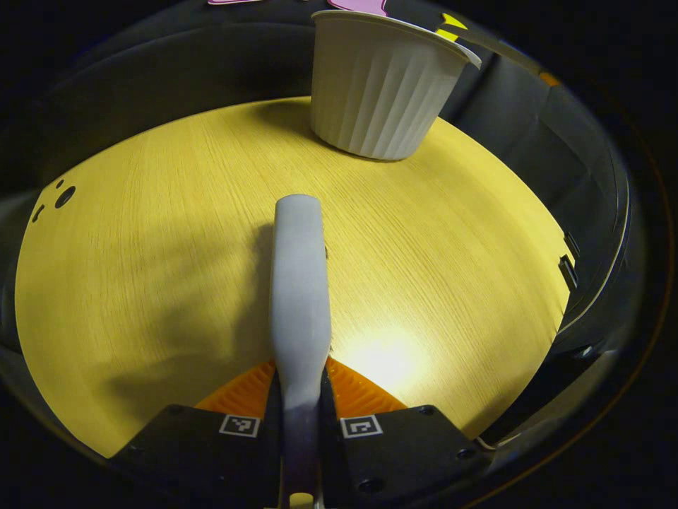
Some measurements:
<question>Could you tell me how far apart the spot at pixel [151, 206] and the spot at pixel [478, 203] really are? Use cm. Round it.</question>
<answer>43 cm</answer>
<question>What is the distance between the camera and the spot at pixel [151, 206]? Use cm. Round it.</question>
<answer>17 cm</answer>
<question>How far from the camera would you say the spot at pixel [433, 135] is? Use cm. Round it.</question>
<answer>40 cm</answer>
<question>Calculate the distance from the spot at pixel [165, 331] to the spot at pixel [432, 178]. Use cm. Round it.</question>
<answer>37 cm</answer>
